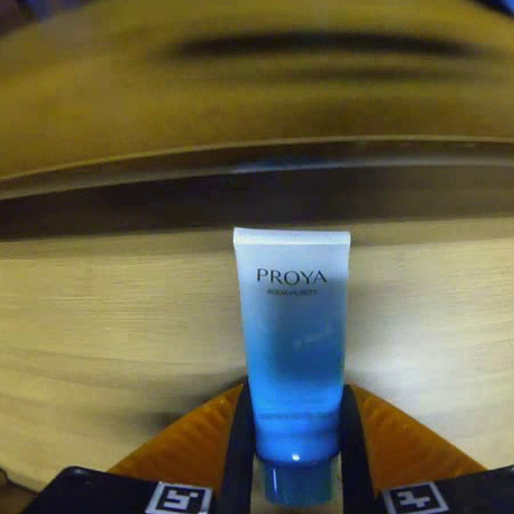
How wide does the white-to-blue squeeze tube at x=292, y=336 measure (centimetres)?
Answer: 3.3 centimetres
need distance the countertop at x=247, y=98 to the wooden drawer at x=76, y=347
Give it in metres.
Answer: 0.185 metres
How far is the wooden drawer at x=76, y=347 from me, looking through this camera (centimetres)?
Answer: 17.9 centimetres
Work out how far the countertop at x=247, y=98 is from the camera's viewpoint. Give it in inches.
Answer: 3.2 inches
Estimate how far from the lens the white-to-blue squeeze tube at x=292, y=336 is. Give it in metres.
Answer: 0.116 metres
